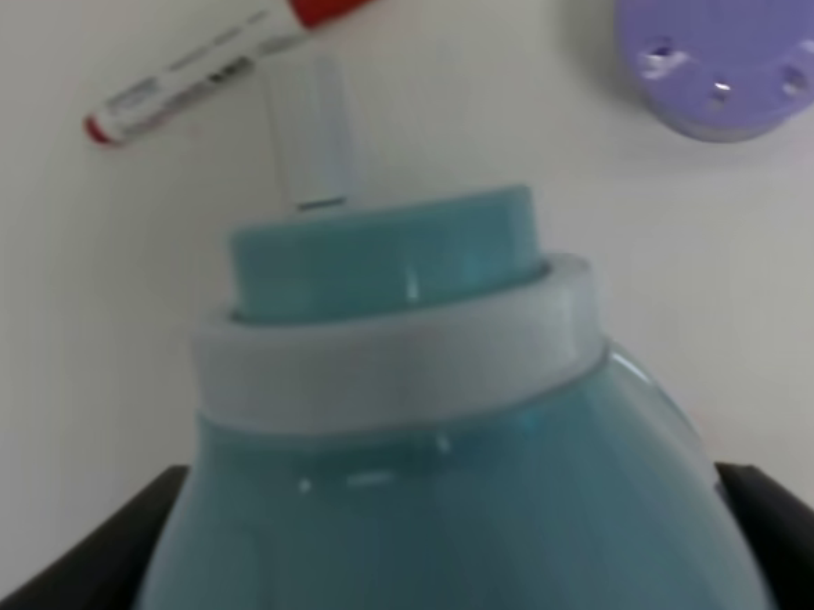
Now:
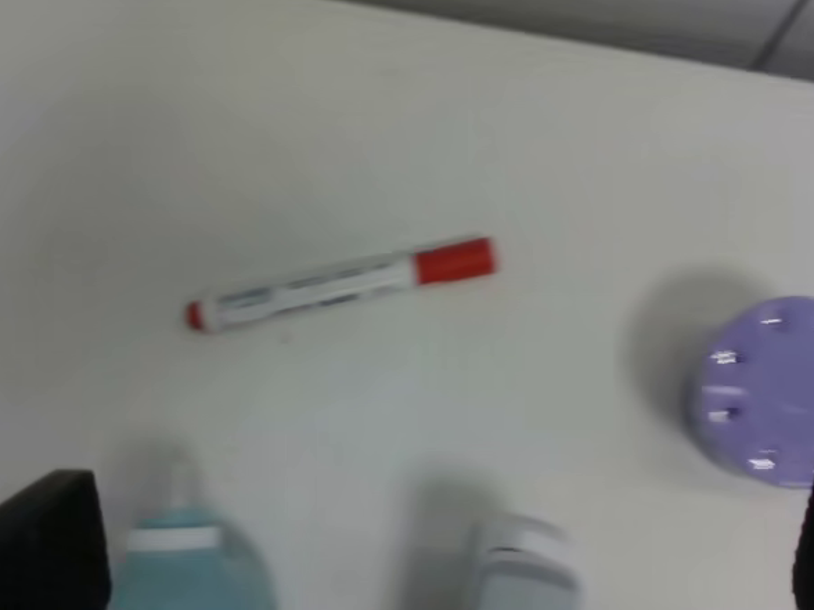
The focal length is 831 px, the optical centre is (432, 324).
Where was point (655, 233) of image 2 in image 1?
out of view
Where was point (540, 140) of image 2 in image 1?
out of view
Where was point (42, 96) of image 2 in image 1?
out of view
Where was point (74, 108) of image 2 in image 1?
out of view
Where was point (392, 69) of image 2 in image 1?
out of view
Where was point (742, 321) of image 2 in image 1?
out of view
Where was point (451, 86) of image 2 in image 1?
out of view
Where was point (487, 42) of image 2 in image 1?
out of view
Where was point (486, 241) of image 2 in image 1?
out of view
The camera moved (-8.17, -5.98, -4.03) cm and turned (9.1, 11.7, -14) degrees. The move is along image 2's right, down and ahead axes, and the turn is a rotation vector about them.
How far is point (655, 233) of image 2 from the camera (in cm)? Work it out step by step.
Same point in image 1: out of view, so can't triangulate
Depth by eye ≈ 39.7 cm
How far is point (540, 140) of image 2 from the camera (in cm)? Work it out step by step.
Same point in image 1: out of view, so can't triangulate
Depth by eye ≈ 40.7 cm
